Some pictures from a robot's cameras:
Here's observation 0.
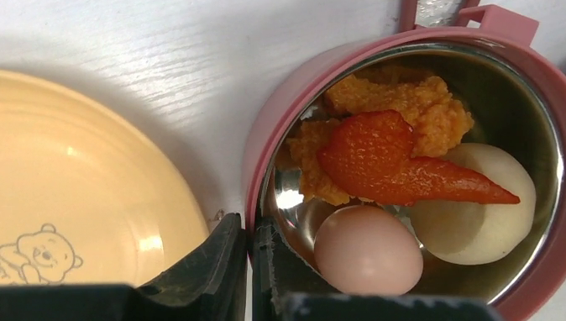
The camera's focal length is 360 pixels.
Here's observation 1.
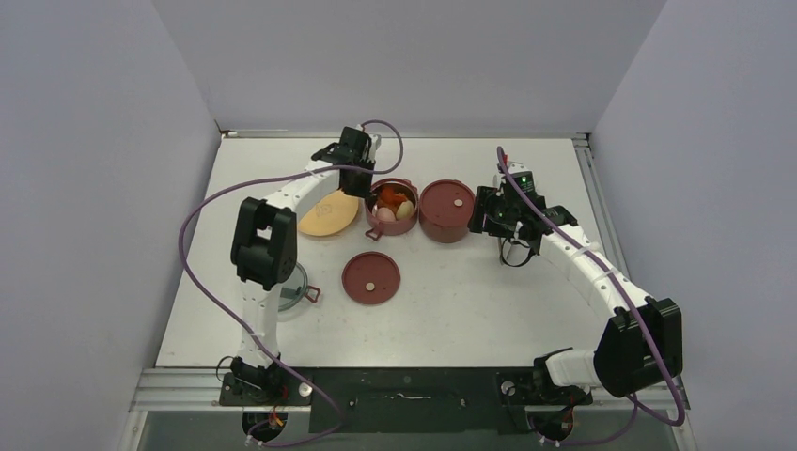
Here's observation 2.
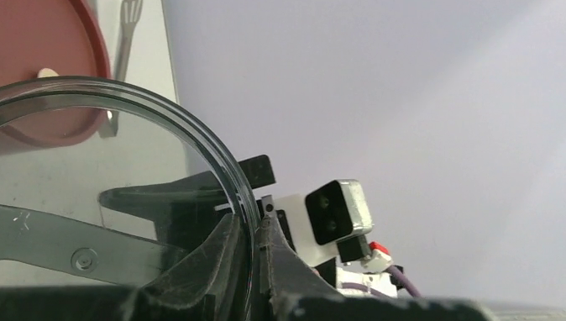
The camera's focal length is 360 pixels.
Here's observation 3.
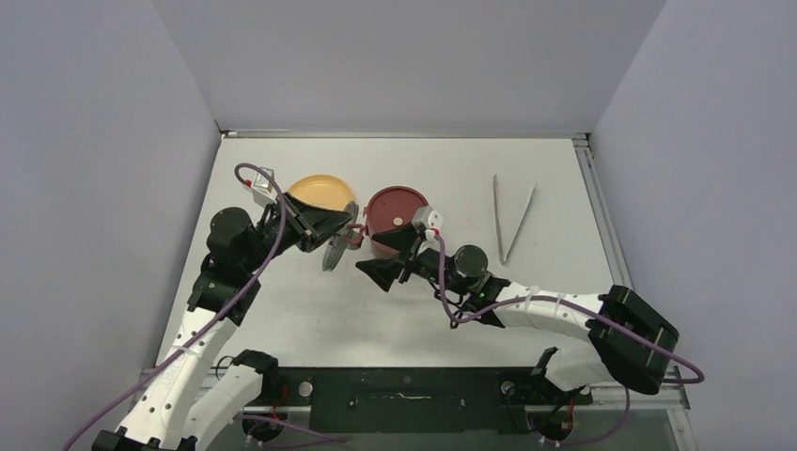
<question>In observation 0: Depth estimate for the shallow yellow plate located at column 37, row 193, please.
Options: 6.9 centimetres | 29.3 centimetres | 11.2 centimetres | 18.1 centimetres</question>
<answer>18.1 centimetres</answer>
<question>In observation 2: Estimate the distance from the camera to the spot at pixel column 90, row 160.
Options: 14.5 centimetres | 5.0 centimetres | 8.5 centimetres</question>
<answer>14.5 centimetres</answer>
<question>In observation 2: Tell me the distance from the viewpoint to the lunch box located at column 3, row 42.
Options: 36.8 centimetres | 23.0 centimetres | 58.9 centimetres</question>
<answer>23.0 centimetres</answer>
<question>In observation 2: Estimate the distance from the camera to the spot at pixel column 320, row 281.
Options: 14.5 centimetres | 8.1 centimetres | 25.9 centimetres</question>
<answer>8.1 centimetres</answer>
